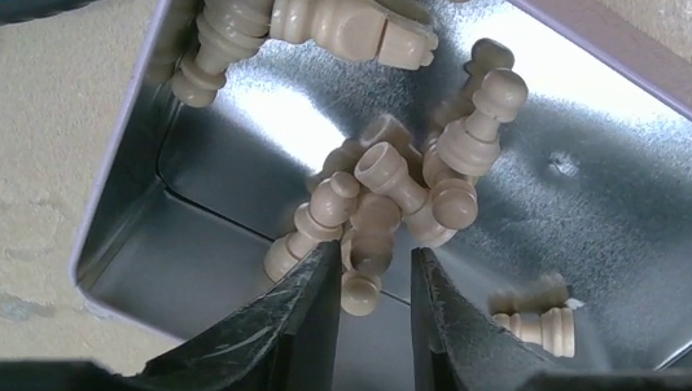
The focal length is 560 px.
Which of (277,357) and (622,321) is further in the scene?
(622,321)

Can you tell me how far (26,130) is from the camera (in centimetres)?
18.1

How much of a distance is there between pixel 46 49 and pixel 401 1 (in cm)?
10.1

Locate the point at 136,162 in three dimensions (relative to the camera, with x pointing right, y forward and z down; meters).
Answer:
(-0.055, 0.155, -0.009)

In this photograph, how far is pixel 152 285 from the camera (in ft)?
0.51

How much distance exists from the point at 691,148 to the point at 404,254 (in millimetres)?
92

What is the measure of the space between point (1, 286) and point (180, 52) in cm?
14.2

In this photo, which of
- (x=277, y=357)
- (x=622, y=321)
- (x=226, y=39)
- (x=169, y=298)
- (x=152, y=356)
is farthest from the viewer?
(x=152, y=356)

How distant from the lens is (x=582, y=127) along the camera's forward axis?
0.15 metres

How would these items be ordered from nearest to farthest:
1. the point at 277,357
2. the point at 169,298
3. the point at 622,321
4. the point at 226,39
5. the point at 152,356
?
the point at 277,357 < the point at 226,39 < the point at 169,298 < the point at 622,321 < the point at 152,356

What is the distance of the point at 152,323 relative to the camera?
147mm

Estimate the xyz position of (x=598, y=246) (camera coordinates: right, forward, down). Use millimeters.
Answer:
(80, 172, 16)

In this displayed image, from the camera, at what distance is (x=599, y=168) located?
0.511 ft

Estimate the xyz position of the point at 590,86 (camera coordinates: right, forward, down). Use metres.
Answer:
(0.065, 0.142, -0.029)

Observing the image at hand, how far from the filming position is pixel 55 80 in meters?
0.17

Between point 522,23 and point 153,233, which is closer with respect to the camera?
point 522,23

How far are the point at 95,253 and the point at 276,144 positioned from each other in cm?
5.5

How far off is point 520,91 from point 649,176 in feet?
0.18

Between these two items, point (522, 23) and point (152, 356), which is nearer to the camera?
point (522, 23)

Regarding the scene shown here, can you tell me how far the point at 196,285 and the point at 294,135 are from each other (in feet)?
0.17

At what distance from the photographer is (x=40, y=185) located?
193 mm

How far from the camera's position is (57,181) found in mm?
191

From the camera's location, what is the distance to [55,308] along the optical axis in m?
0.23
